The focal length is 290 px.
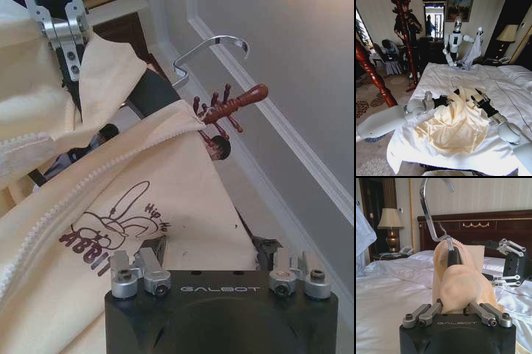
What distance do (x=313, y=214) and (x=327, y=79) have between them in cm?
154.8

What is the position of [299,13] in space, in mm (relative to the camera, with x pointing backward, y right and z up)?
(-2227, 972, 1305)

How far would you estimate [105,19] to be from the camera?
4404mm

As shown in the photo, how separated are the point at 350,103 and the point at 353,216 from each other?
1.073 meters

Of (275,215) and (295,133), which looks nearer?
(295,133)

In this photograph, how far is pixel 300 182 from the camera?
121.85 inches

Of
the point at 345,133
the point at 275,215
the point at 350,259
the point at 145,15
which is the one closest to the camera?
the point at 345,133

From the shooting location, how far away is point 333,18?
1.951 metres

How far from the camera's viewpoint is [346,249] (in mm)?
2820

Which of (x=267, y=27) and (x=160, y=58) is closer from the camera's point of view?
(x=267, y=27)

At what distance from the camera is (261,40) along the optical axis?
283.3 cm

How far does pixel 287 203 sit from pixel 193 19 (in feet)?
9.289

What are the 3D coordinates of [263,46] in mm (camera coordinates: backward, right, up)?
(-2848, 873, 1314)

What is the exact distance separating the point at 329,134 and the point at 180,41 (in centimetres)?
320.9

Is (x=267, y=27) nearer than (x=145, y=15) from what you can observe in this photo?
Yes

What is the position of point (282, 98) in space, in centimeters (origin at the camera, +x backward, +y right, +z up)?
(-294.5, 109.8, 82.2)

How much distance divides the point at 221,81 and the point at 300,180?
170.5 cm

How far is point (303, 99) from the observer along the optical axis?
262.8cm

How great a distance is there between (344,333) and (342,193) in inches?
63.78

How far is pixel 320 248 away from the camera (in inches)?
130.20

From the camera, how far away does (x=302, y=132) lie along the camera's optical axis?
2863 mm

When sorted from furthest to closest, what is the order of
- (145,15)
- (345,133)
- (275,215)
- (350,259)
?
(145,15)
(275,215)
(350,259)
(345,133)

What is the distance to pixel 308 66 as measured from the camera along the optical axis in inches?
93.60
